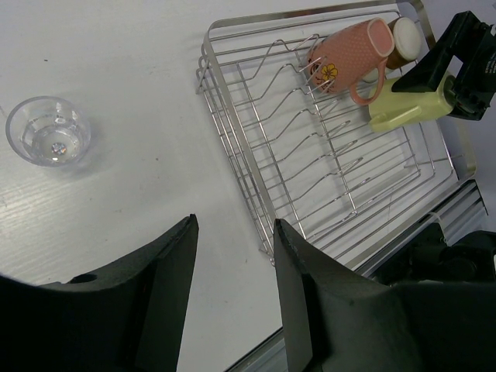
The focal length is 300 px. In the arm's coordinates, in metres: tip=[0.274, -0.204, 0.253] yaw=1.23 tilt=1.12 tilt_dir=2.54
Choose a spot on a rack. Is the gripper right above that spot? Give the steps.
Rack: pixel (232, 116)
Spot straight below the gripper: (148, 232)
Offset right in the picture ≈ 0.061 m
Offset up in the picture ≈ 0.120 m
Picture right, in the arm's axes = (cos(yaw), sin(yaw)) = (cos(1.23), sin(1.23)) = (0.334, 0.942)
Picture up, in the arm's axes = (-sin(yaw), cos(yaw)) = (-0.942, 0.334)
Move = offset right × picture right + offset up × picture up = 0.061 × (0.334, 0.942) + 0.120 × (-0.942, 0.334) = (-0.093, 0.098) m
New position = tip + move = (0.274, -0.204) + (-0.093, 0.098) = (0.181, -0.106) m
Length of the move = √((-0.093)² + 0.098²) = 0.135 m
Lined up (within 0.02 m)? 0.135 ≥ 0.02, so no
